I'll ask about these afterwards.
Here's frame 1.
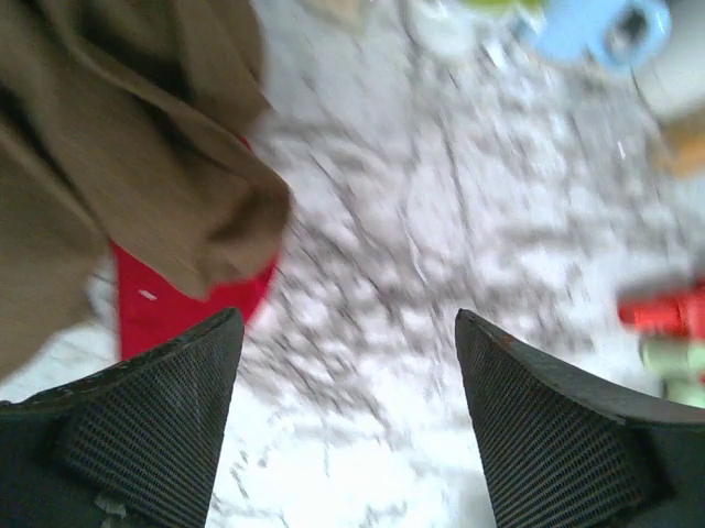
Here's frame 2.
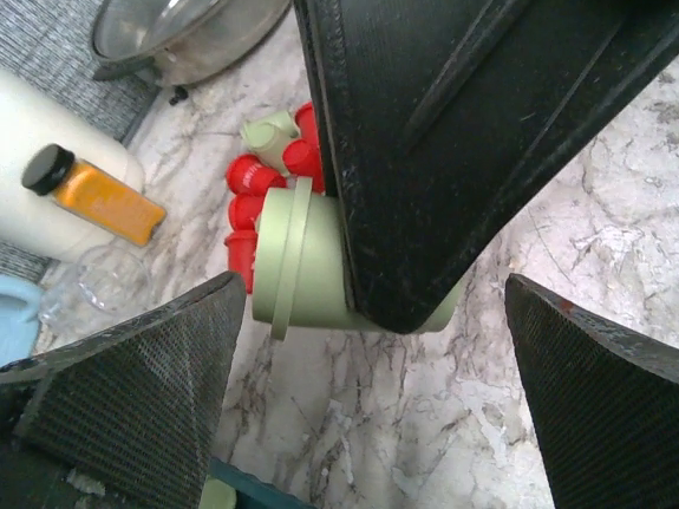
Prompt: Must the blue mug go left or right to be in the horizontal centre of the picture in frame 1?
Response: left

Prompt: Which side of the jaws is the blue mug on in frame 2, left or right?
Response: left

